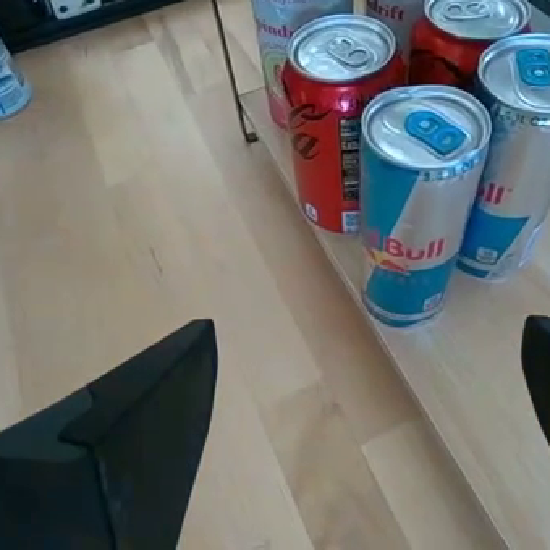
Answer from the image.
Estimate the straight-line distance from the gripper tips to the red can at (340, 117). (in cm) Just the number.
17.6
